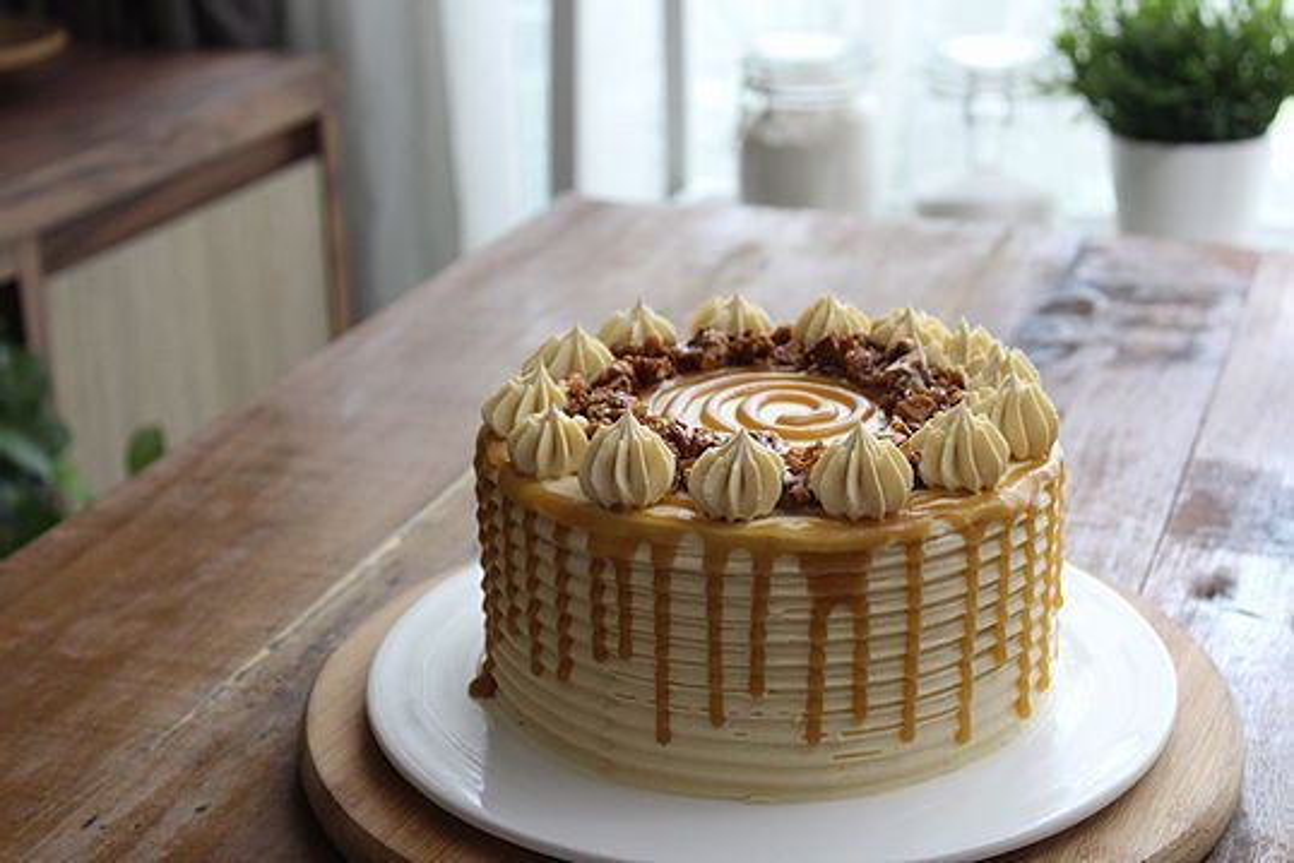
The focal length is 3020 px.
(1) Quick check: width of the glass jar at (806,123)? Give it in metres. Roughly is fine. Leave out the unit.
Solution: 0.1
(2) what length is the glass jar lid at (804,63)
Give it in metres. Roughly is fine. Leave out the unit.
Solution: 0.1
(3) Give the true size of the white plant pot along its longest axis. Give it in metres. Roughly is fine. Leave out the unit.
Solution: 0.1
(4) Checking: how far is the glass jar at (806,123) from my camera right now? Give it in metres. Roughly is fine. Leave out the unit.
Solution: 2.2
